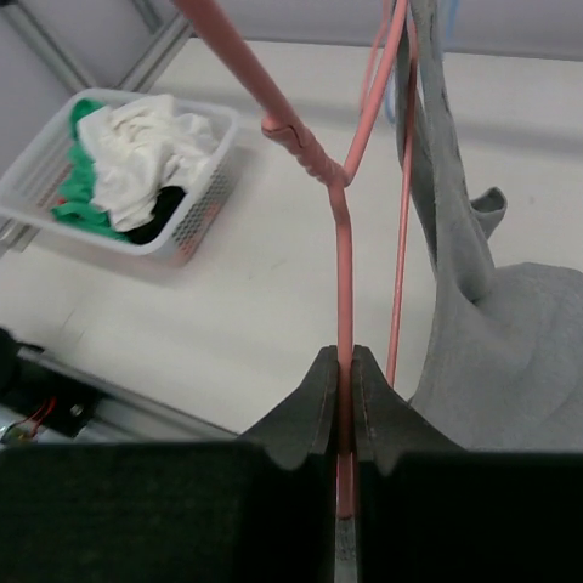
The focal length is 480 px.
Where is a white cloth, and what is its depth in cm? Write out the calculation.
Pixel: (145, 148)
Edges: (96, 173), (218, 143)
Apparent span = √((218 − 96)² + (173 − 143)²) = 126 px
Actual span ≈ 16.9 cm
Depth = focal length × actual span / apparent span = 480 × 16.9 / 126 = 64.4 cm
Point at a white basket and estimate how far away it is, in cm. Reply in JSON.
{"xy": [23, 197], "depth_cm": 74.6}
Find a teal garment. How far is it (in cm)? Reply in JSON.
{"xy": [77, 211], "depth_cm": 66.0}
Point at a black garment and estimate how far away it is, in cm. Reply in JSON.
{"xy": [171, 194], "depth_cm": 64.2}
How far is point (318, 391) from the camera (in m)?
0.10
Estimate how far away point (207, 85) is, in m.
0.91
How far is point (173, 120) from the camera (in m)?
0.66
